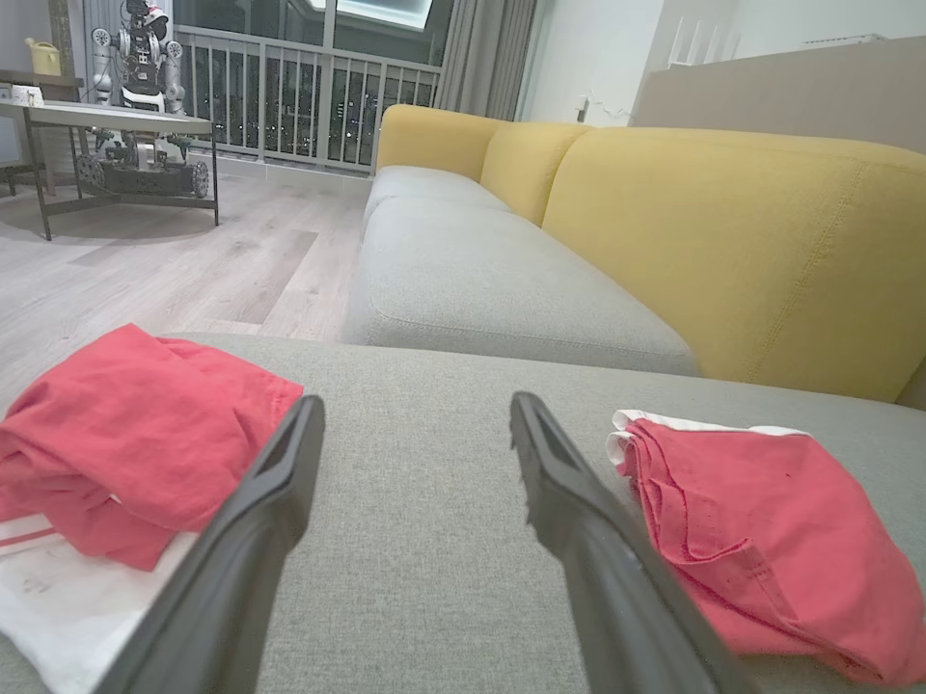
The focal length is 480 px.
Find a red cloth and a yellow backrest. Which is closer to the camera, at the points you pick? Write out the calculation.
Red cloth: pixel (116, 456), depth: about 22.0 cm
Yellow backrest: pixel (793, 244), depth: about 63.1 cm
Compare the depths: 22.0 < 63.1
Answer: red cloth
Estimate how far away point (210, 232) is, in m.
1.989
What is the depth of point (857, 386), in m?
0.671
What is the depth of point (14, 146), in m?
1.968
